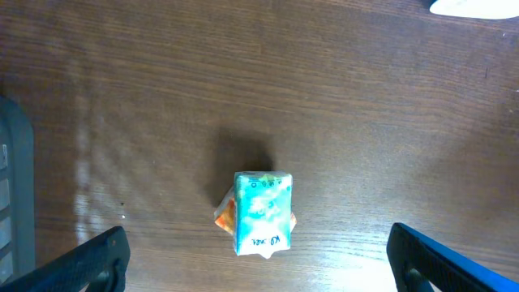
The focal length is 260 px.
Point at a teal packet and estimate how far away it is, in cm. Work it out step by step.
Pixel: (262, 186)
Opposite edges: (263, 172), (263, 256)
Size in pixels = 256 - 172 = 84 px
Real size ≈ 8.2 cm
Depth = focal length × real size / size in pixels = 260 × 8.2 / 84 = 25.4 cm
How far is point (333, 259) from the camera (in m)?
0.32
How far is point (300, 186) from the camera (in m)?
0.29
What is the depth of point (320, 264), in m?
0.32
